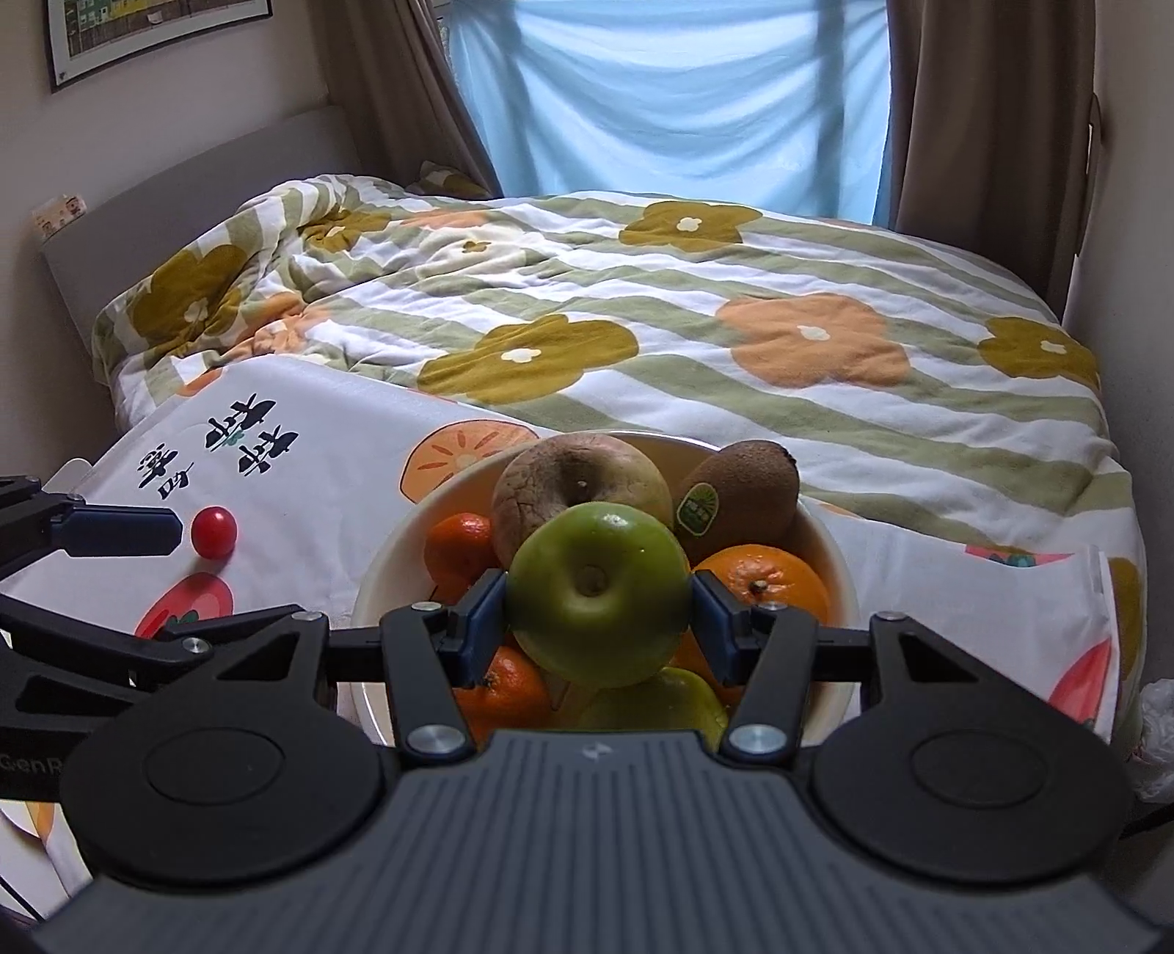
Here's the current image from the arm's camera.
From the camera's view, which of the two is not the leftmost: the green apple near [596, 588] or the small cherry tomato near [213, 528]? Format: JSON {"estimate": "the green apple"}
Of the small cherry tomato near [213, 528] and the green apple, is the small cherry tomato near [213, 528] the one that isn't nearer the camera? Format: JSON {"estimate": "yes"}
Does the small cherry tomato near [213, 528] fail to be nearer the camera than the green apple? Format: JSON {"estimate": "yes"}
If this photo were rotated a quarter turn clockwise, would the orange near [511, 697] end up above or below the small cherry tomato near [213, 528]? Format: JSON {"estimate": "below"}
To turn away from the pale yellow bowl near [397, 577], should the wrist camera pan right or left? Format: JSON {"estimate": "right"}
